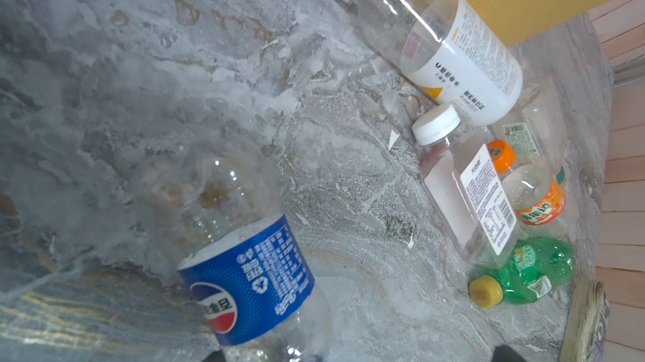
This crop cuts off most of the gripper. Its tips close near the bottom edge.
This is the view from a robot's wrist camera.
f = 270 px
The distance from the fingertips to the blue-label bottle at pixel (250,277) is 6.0 centimeters.
